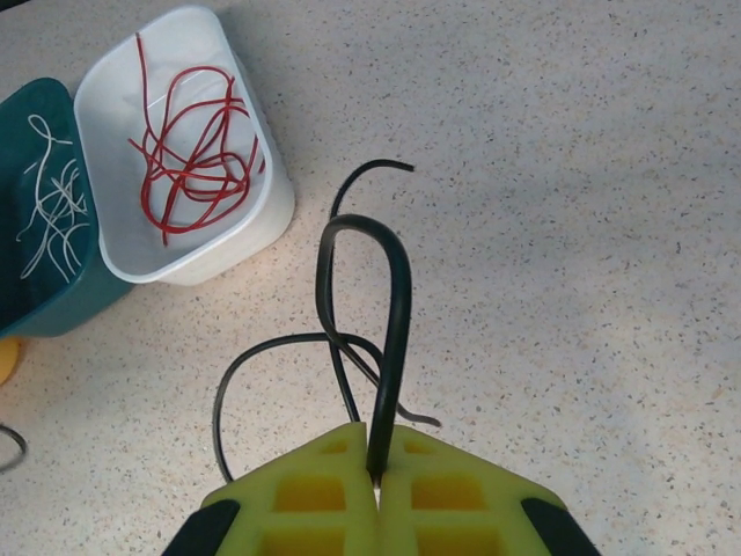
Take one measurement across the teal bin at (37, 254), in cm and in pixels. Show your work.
Actual size ≈ 22.7 cm
Edges: (66, 90), (66, 331)
Size in the image = 331 - 90 = 241 px
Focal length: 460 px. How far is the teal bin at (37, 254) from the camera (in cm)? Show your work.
Depth = focal length × actual size / size in the image = 460 × 22.7 / 241 = 43.3 cm
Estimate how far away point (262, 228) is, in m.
0.350
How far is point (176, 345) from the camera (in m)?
0.396
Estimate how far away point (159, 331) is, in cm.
40.6
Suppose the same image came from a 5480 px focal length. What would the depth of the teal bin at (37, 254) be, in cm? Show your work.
Depth = focal length × actual size / size in the image = 5480 × 22.7 / 241 = 516.2 cm
